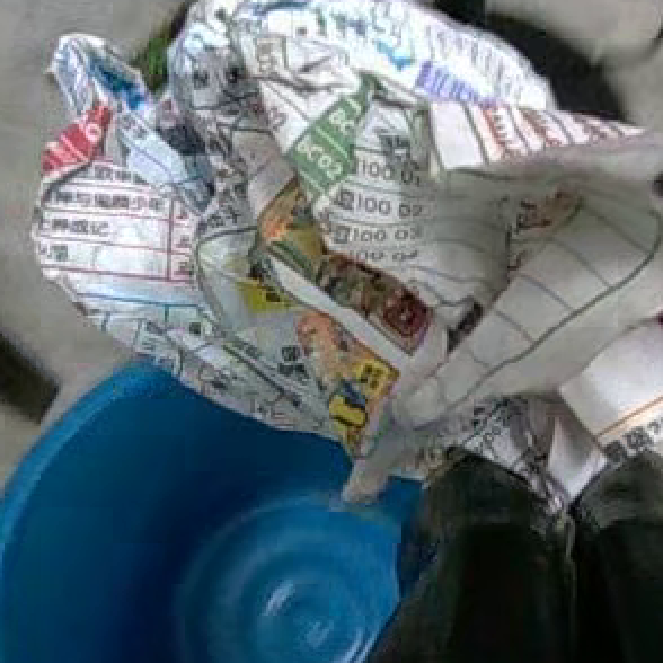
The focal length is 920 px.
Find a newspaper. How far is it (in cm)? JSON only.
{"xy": [355, 231], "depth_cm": 8.2}
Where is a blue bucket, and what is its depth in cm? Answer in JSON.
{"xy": [186, 598], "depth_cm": 63.1}
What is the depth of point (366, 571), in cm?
66.6
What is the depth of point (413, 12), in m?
0.102
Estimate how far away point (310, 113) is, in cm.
8.7
